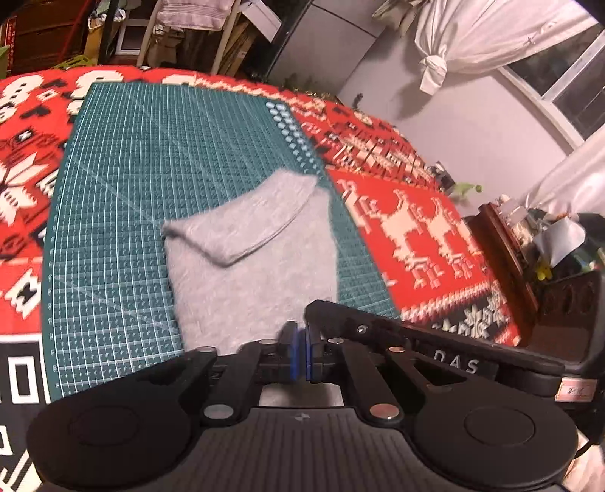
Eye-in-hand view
| depth at the spot at (345, 367) | 9 cm. |
| distance the spot at (288, 185) to the spot at (290, 66) | 151 cm. |
| the spot at (253, 265) or the spot at (168, 180) farther away | The spot at (168, 180). |
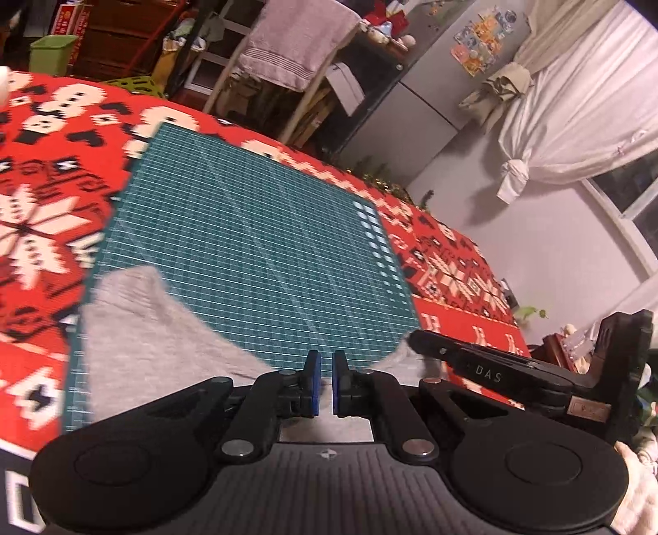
| depth at the spot at (259, 32) | 72 cm. |
| distance the spot at (322, 240) to the spot at (259, 32) | 92 cm. |
| the spot at (152, 150) or the spot at (555, 117) farther away | The spot at (555, 117). |
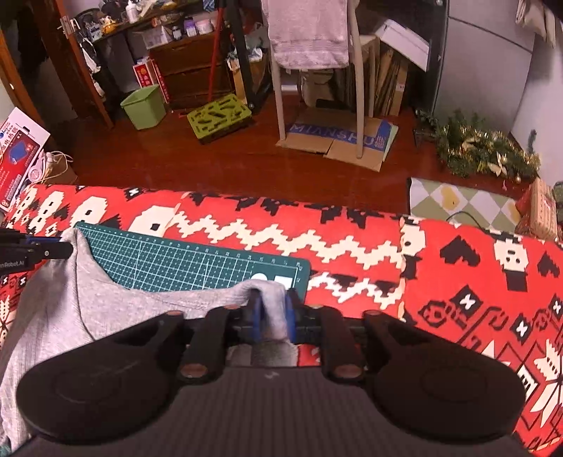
| depth at the spot at (253, 227) | 23 cm. |
| distance the spot at (326, 231) to the spot at (384, 132) | 107 cm. |
| the spot at (384, 132) or the spot at (326, 231) farther away | The spot at (384, 132). |
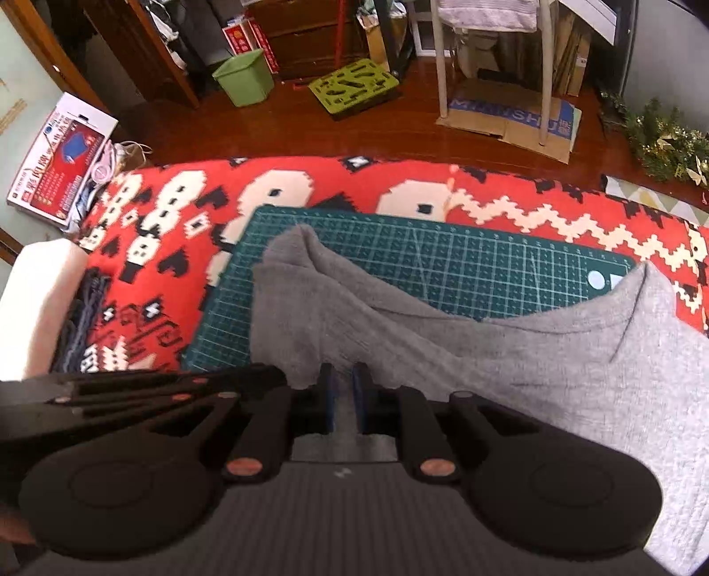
| depth at the spot at (538, 216) | 20 cm. |
| distance the spot at (140, 278) to the spot at (353, 304) | 22 cm. |
| the spot at (185, 262) or the spot at (172, 80) farther away | The spot at (172, 80). |
